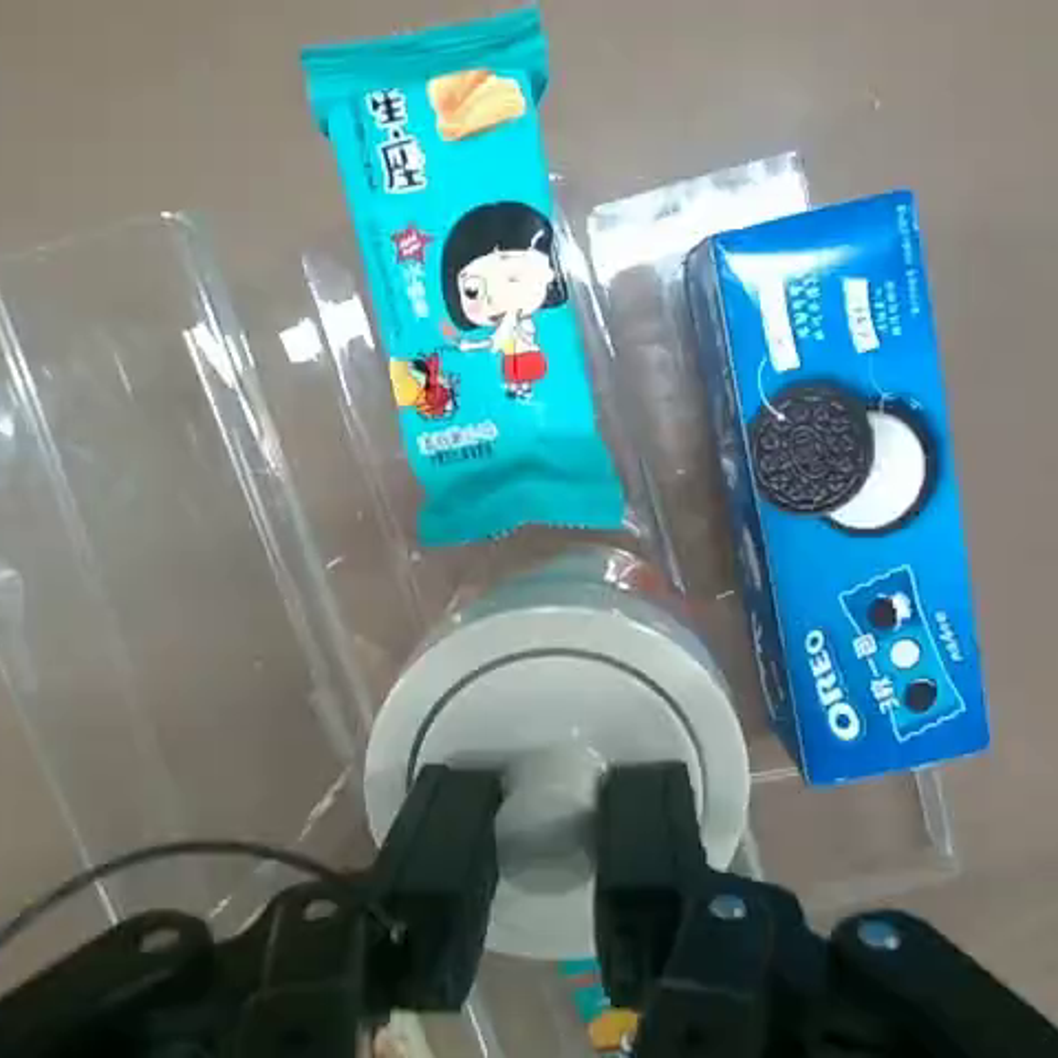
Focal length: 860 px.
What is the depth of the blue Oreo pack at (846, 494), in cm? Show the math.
Physical span: about 17.2 cm
Opposite edges: (795, 217), (898, 767)
Span in pixels = sqrt((898 - 795)^2 + (767 - 217)^2) = 560 px
Distance from the camera = focal length * physical span / span in pixels = 860 * 17.2 / 560 = 26.4 cm
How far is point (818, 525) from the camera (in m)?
0.258
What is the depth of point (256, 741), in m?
0.352
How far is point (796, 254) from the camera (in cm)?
24.4
